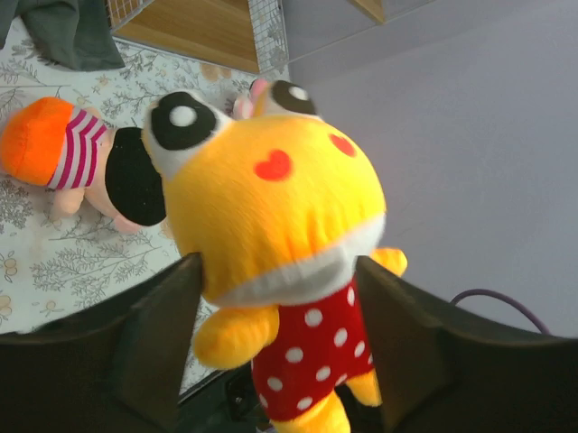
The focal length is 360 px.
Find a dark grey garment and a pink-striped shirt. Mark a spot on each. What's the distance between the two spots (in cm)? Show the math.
Dark grey garment: at (69, 31), depth ≈ 37.3 cm
Pink-striped shirt: at (75, 170), depth ≈ 33.4 cm
Difference across the image ≈ 15.8 cm
Depth difference = 37.3 - 33.4 = 3.9 cm
Distance = √(difference across the image² + depth difference²) = √(15.8² + 3.9²) = 16.3 cm
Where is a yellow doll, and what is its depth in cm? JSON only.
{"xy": [274, 194], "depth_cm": 12.7}
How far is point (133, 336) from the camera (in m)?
0.08
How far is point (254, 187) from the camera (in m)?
0.13
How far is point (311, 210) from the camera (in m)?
0.13
